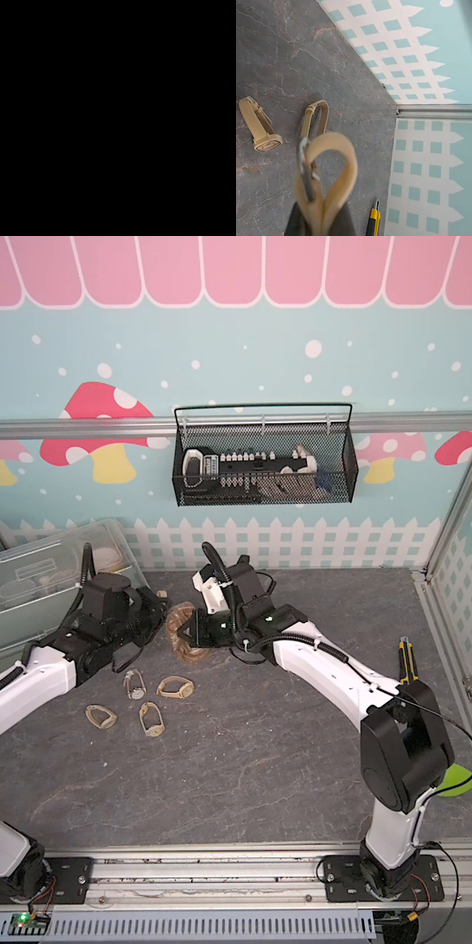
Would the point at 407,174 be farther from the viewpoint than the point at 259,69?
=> Yes.
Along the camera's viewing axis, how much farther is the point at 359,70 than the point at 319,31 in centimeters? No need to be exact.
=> 14cm.
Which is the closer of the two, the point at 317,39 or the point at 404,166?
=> The point at 317,39.
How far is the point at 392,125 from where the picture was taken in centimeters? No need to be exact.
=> 78cm.
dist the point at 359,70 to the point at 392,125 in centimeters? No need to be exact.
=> 23cm.
